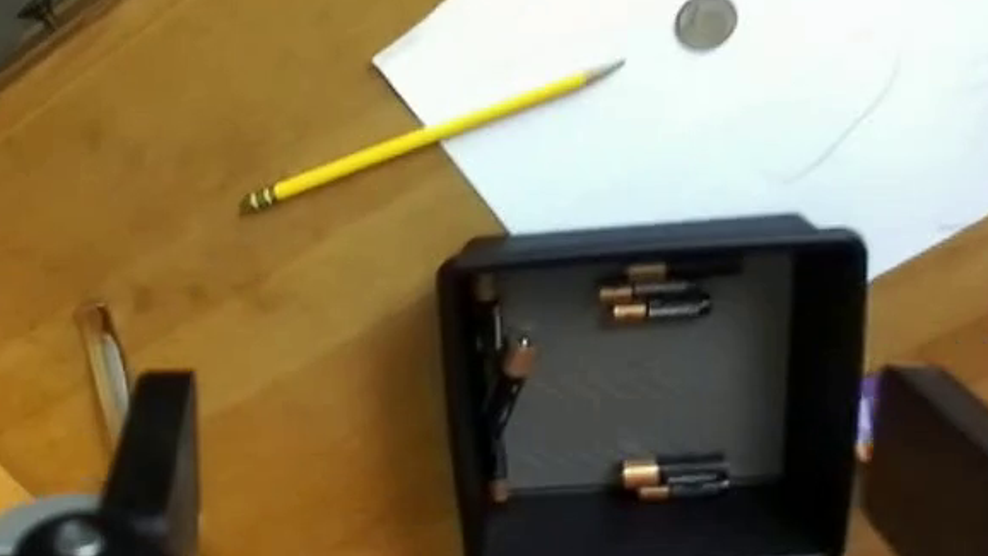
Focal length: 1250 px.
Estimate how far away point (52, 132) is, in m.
0.560
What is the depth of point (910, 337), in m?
0.563
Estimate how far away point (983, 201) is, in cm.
52.8
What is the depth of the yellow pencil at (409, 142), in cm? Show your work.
Physical span ~ 17.6 cm
Opposite edges: (241, 206), (622, 62)
Apparent span = sqrt((622 - 241)**2 + (206 - 62)**2) = 407 px
Distance from the camera = focal length * physical span / apparent span = 1250 * 17.6 / 407 = 54.1 cm
